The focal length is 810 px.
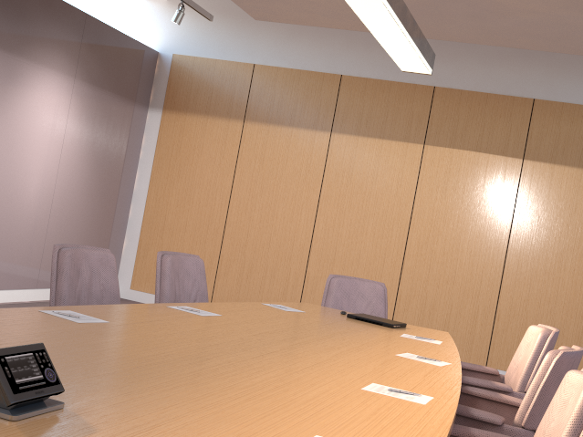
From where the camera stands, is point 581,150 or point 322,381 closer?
point 322,381

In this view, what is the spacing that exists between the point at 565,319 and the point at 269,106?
4093 mm

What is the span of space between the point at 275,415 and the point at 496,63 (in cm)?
720

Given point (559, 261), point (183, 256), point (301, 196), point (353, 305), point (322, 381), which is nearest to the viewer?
point (322, 381)

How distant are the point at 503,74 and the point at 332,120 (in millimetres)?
1962

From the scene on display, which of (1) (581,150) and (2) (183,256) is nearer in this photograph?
(2) (183,256)

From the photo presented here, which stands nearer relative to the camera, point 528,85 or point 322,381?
point 322,381

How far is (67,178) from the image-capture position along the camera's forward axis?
8.74m

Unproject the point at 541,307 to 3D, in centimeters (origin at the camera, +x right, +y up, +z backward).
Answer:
(263, -94, -837)

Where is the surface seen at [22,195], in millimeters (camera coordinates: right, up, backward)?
(-2631, 223, -8088)

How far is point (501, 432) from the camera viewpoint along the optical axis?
11.1 feet

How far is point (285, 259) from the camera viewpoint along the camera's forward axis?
367 inches

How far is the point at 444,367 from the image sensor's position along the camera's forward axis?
12.1ft

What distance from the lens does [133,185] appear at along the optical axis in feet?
32.8

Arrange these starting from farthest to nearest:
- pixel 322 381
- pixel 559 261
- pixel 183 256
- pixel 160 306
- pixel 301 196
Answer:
pixel 301 196
pixel 559 261
pixel 183 256
pixel 160 306
pixel 322 381

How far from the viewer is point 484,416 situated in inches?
134

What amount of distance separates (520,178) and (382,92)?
5.95 ft

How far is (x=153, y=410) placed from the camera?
6.77ft

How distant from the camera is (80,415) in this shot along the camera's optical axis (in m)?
1.91

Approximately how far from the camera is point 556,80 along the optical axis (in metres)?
8.47

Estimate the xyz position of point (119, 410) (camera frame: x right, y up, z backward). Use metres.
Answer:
(-0.42, -0.47, -2.02)

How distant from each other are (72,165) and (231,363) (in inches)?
250

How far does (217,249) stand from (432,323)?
267 cm
